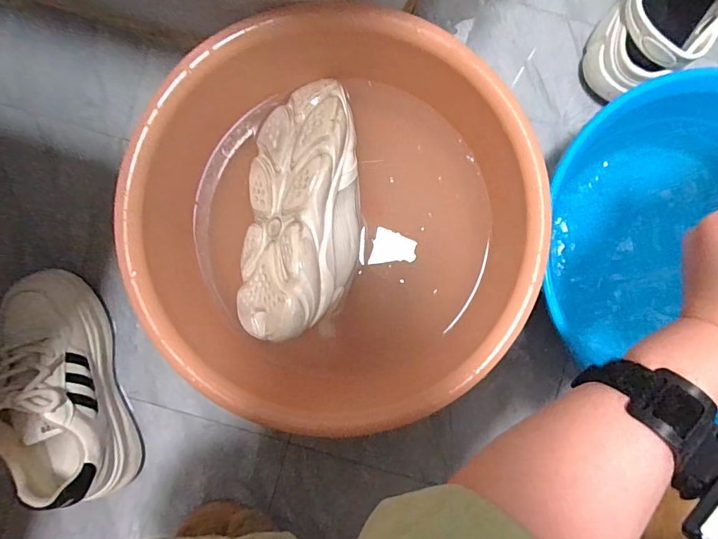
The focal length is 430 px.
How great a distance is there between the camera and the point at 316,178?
0.42 m

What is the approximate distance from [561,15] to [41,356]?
2.365ft

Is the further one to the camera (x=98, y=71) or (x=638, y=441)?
(x=98, y=71)

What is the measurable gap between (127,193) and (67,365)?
0.694 feet

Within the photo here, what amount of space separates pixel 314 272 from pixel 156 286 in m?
0.14

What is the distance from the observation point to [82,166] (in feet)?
1.78

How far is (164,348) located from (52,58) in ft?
1.43

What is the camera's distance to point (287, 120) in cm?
46.6

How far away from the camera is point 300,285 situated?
412 mm

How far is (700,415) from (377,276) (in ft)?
1.06

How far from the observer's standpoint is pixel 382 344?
469mm

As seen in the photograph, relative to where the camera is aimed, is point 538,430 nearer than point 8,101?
Yes

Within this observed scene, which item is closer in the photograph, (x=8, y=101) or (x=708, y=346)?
(x=708, y=346)

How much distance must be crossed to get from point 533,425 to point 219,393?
268mm

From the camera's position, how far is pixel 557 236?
49.2 cm

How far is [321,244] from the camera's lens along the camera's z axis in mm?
437

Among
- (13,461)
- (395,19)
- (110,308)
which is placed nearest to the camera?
(395,19)

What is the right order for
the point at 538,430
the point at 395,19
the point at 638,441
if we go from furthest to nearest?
the point at 395,19 > the point at 538,430 > the point at 638,441

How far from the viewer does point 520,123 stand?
0.39 metres

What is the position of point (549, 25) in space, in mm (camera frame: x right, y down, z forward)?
(242, -309, 535)

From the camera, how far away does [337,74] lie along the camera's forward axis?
466 millimetres

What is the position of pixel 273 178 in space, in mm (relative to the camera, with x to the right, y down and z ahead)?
(-88, -95, 458)

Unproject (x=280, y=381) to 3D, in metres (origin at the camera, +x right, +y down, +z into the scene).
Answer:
(-0.076, 0.109, 0.427)
